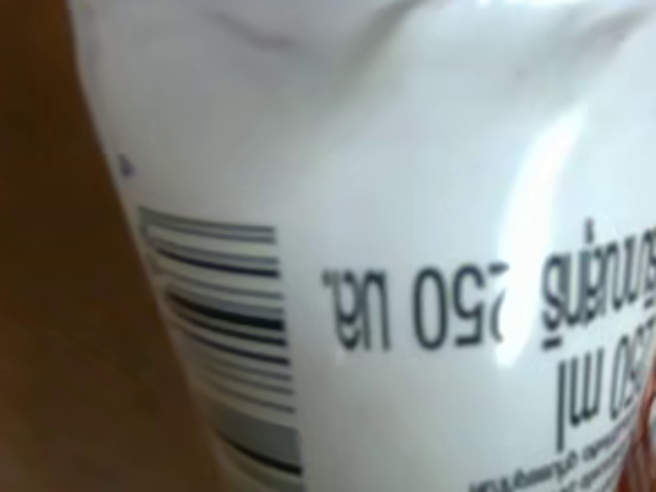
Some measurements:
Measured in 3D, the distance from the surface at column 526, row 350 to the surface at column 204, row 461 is 5.5 inches.
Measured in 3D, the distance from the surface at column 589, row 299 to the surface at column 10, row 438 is 6.5 inches.
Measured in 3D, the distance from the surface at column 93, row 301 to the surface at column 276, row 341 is 5.2 inches.
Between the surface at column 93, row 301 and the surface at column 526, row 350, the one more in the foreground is the surface at column 526, row 350.
